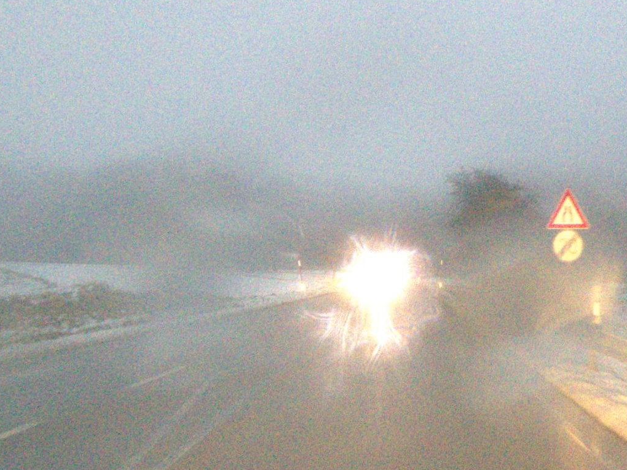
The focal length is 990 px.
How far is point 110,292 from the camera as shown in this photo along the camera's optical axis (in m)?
38.5

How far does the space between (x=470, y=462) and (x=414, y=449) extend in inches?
24.6

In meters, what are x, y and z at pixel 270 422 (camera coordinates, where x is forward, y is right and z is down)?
(9.61, -0.41, 1.72)

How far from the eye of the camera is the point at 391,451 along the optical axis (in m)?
7.98

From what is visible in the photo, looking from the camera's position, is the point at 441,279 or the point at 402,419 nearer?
the point at 402,419

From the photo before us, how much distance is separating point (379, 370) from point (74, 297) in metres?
22.3

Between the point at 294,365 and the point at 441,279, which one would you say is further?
the point at 441,279

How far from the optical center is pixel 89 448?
8398 millimetres

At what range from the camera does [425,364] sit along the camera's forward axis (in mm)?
15449

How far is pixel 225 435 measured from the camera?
29.2 feet

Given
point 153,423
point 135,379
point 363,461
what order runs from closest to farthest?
point 363,461 < point 153,423 < point 135,379

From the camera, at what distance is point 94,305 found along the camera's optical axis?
117 feet

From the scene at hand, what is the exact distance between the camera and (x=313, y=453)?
804cm

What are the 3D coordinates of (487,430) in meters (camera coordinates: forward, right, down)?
(8.96, 1.59, 1.71)

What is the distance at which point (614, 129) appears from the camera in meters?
18.0

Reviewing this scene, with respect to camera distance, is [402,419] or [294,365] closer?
[402,419]

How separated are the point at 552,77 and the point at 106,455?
499 inches

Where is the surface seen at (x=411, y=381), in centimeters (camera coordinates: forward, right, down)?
(1275, 127, 181)

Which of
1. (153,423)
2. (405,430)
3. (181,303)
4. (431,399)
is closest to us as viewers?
(405,430)

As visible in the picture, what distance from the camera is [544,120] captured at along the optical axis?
60.5 ft

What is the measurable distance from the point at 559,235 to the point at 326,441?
35.9 ft

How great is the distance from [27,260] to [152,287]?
24.6 m

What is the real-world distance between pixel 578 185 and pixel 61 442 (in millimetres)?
12085
